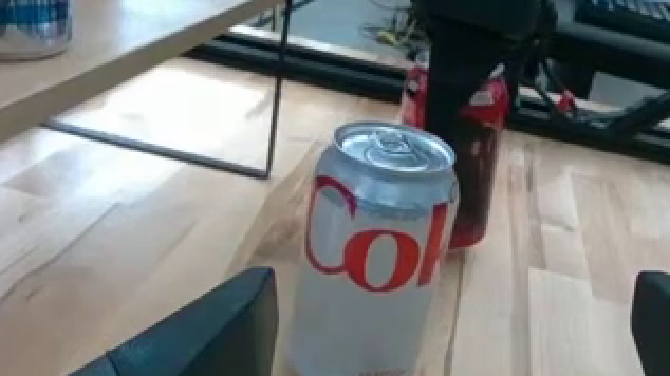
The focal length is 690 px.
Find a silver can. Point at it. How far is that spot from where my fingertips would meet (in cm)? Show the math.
Where the fingertips would meet: pixel (458, 299), depth: about 11.0 cm
Silver can: pixel (373, 262), depth: about 28.9 cm
Forward = object depth - fingertip depth = 28.9 - 11.0 = 17.9 cm
Right of the fingertips: about -1.9 cm
Down from the fingertips: about 1.6 cm
Distance = sqrt(forward^2 + right^2 + down^2) = sqrt(17.9^2 + (-1.9)^2 + 1.6^2) = 18.1 cm
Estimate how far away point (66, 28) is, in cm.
26.0
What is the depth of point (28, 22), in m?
0.240
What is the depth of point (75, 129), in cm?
54.5
